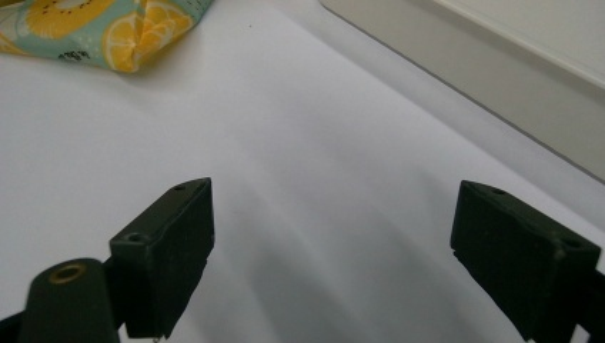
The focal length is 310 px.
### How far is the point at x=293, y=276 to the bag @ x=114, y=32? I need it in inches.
Roughly 5.2 inches in a straight line.

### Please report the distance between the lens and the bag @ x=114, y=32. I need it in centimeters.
I'd estimate 13.9 centimeters.

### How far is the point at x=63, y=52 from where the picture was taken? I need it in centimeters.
Looks like 14.8 centimeters.

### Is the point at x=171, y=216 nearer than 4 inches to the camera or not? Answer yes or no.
yes

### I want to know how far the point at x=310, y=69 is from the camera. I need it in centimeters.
That's 15.9 centimeters.

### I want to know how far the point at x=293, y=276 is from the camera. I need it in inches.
That's 4.5 inches.

